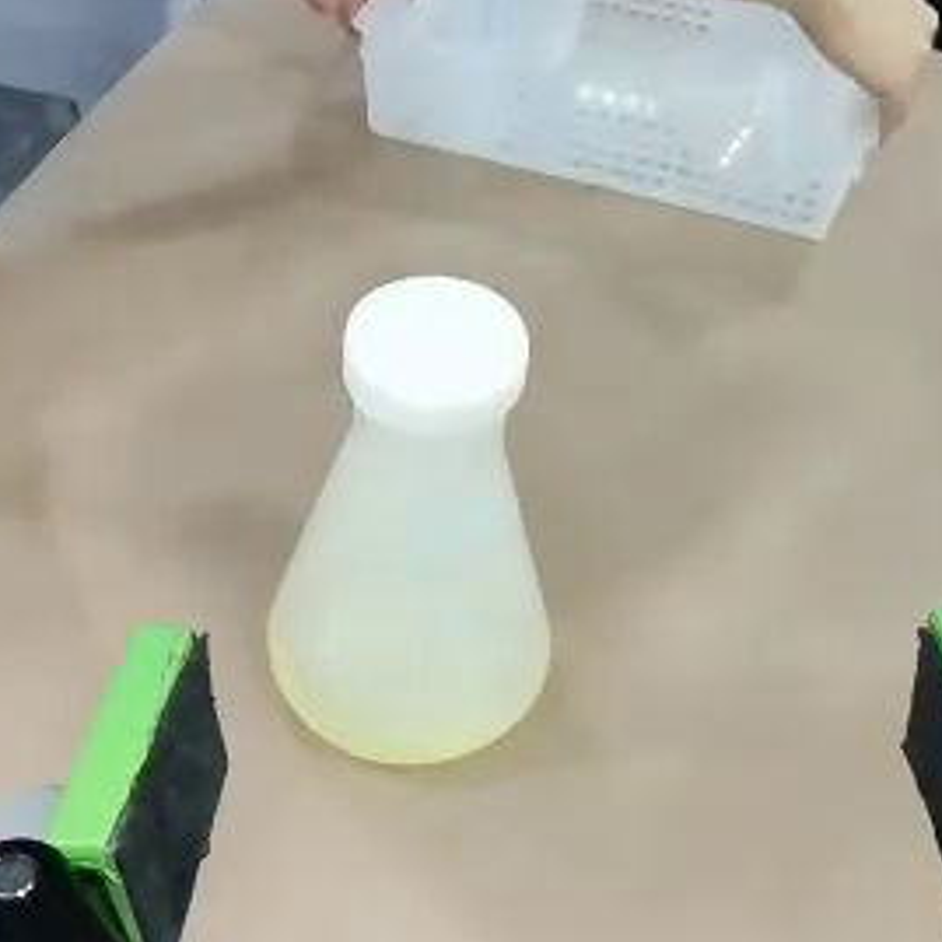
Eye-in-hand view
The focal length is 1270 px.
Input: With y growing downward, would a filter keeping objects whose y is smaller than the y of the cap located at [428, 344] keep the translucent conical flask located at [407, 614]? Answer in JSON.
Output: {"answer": "no"}
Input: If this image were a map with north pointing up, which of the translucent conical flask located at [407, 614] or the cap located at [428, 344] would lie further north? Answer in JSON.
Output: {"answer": "the cap"}
